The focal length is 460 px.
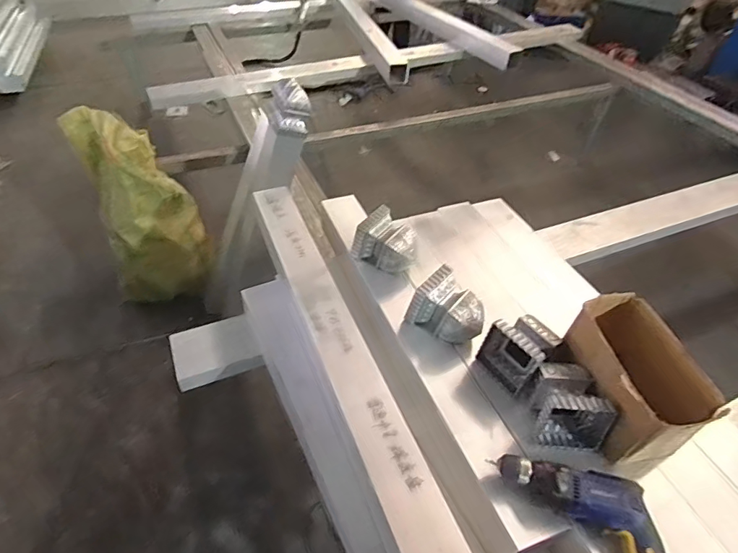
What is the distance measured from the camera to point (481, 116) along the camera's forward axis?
2483 millimetres

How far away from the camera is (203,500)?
4.736ft

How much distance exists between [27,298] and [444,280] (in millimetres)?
1958

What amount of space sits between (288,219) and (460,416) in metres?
0.658

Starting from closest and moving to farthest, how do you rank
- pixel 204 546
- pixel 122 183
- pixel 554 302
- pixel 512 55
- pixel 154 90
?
pixel 554 302 → pixel 204 546 → pixel 122 183 → pixel 154 90 → pixel 512 55

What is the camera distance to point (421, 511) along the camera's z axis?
734 millimetres

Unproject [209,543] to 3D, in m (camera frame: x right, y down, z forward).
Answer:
(-0.477, 0.800, 1.357)

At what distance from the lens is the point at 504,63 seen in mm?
2471

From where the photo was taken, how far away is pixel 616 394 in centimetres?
77.1

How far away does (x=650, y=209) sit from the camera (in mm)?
1601

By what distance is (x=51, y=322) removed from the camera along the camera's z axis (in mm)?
1936

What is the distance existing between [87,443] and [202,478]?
0.419 metres

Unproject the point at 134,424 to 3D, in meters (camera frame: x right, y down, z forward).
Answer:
(-0.831, 0.526, 1.591)

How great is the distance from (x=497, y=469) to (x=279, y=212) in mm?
801

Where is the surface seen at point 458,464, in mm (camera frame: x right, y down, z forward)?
(166, 353, 877)

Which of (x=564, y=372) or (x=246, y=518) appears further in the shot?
(x=246, y=518)

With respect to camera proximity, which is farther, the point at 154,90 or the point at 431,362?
the point at 154,90

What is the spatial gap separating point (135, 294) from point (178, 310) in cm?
18.4

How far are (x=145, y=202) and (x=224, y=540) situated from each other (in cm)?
115.2

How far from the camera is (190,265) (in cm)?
180.7

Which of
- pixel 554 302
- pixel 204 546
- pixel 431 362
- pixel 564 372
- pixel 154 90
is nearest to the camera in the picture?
pixel 564 372

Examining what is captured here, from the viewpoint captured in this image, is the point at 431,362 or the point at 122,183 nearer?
the point at 431,362

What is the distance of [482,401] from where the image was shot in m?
0.870
